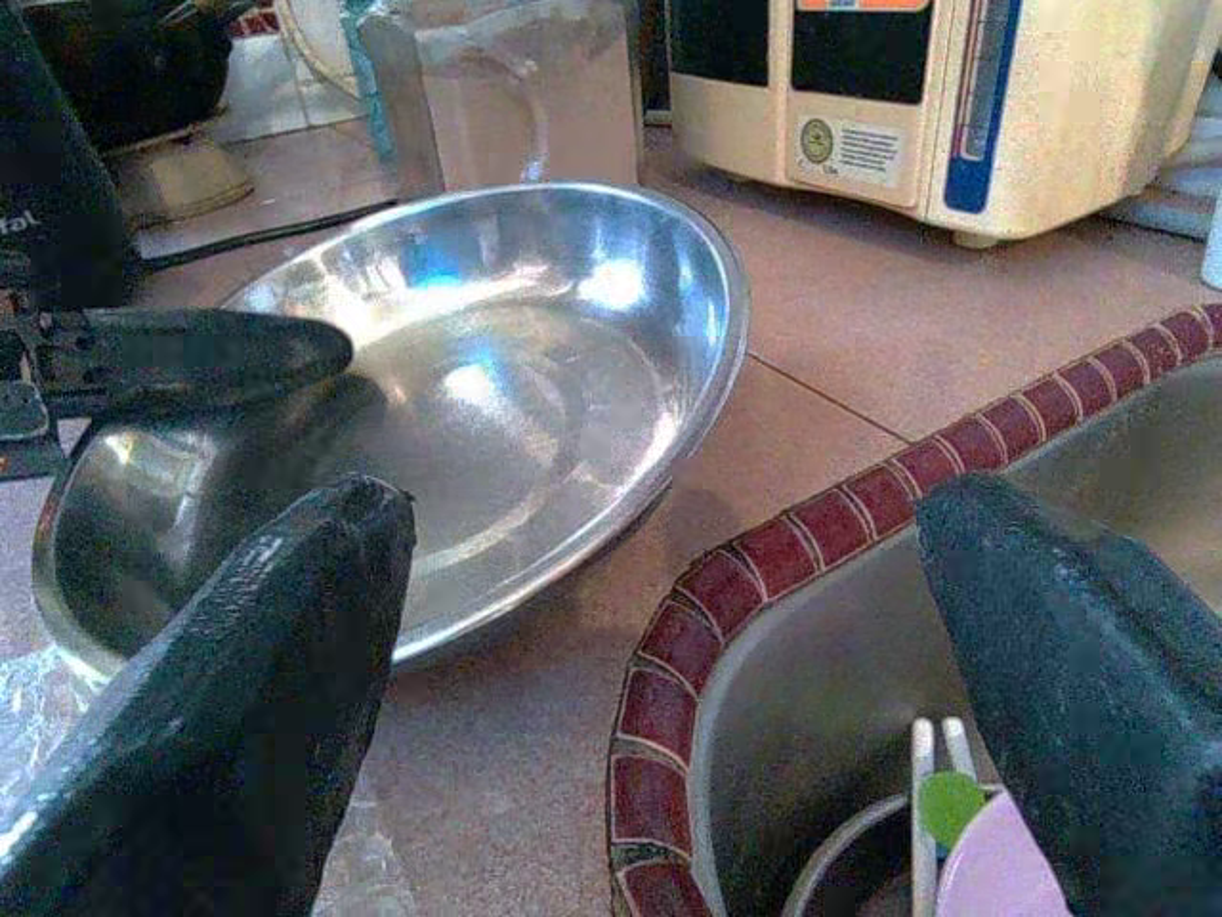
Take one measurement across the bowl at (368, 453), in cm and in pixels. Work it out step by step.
Physical size ≈ 16.7 cm
Endpoints: (45, 623), (737, 260)
Size in pixels = √((737 - 45)² + (623 - 260)²) = 781 px
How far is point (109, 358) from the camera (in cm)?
19.9
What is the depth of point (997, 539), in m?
0.08
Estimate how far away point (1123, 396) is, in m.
0.26
